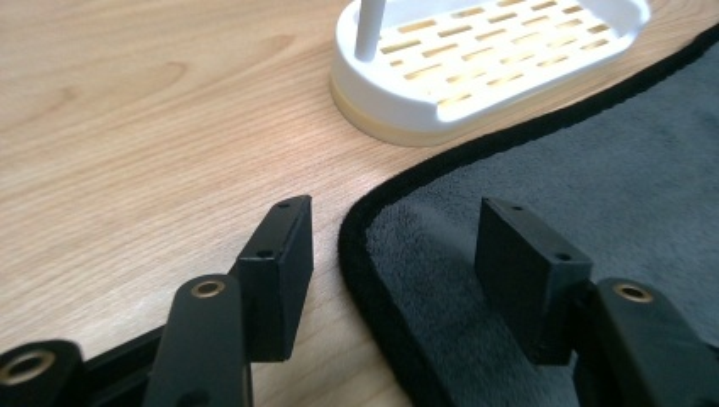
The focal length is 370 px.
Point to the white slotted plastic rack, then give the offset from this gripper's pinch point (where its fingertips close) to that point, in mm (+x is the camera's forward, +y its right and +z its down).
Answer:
(482,58), offset (51, 45, -73)

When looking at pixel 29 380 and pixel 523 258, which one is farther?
pixel 523 258

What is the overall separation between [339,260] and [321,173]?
35mm

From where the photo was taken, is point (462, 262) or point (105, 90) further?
point (105, 90)

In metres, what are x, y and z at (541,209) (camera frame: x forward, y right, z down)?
(0.138, 0.068, 0.002)

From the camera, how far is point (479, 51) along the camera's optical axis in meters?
0.167

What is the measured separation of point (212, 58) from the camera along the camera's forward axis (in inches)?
6.36

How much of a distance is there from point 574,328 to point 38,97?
0.189m

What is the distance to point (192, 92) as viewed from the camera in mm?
150

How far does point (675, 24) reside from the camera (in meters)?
0.227

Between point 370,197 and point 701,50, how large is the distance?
22.5cm

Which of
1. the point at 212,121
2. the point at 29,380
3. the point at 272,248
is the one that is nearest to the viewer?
the point at 29,380

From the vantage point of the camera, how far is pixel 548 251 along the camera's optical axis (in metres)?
0.072

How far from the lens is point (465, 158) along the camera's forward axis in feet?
0.480

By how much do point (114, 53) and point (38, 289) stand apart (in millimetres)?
103

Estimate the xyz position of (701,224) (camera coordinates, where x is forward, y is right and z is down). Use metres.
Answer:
(0.147, 0.137, 0.008)

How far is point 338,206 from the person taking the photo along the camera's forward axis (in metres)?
0.131

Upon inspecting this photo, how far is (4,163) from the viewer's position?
12.3cm
